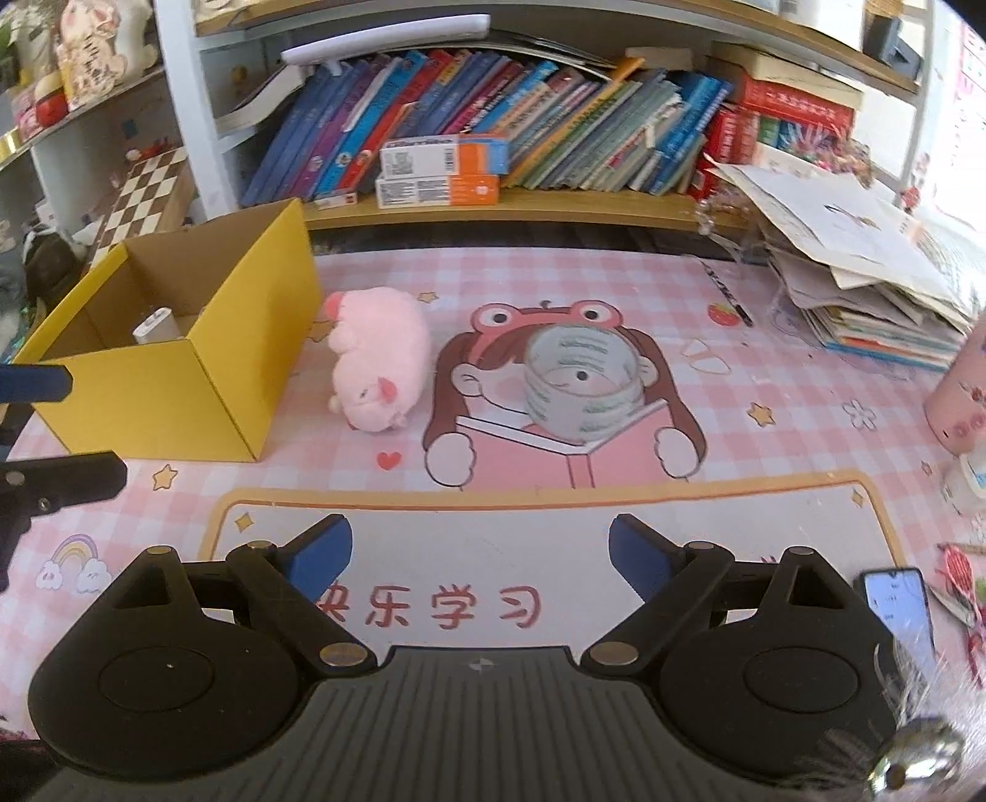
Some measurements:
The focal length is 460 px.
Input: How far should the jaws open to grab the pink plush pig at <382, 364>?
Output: That'd be about 6.8 centimeters.
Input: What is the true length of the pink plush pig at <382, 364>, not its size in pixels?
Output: Probably 10.1 centimeters.
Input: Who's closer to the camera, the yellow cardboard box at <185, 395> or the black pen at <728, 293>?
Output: Going with the yellow cardboard box.
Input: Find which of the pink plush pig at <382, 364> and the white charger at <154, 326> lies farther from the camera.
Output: Probably the white charger.
